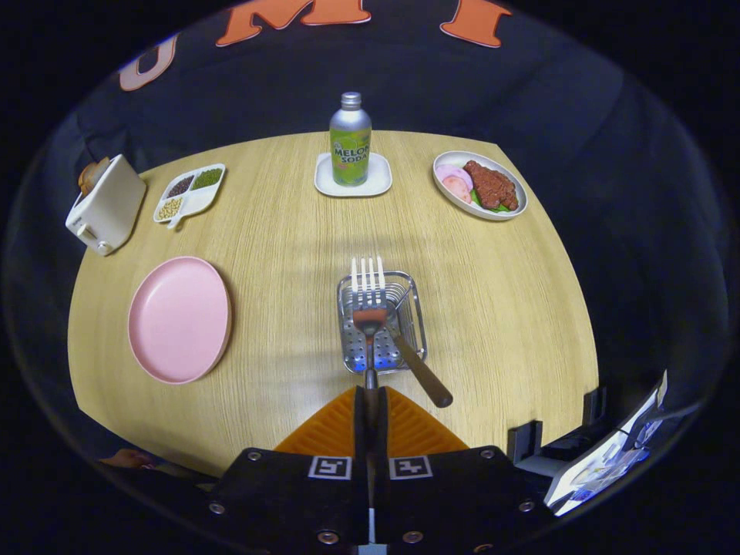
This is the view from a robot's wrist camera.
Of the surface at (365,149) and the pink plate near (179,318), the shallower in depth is the pink plate near (179,318).
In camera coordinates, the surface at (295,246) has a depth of 36.5cm.
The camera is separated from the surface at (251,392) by 25.7cm.
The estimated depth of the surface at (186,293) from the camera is 31.0cm.
